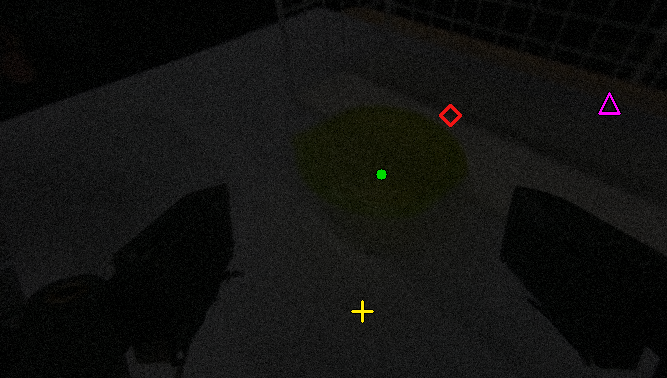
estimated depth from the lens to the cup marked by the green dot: 211 mm
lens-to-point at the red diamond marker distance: 323 mm
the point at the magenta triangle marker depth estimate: 325 mm
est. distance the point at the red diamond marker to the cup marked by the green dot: 151 mm
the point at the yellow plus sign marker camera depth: 210 mm
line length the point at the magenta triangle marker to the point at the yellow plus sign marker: 315 mm
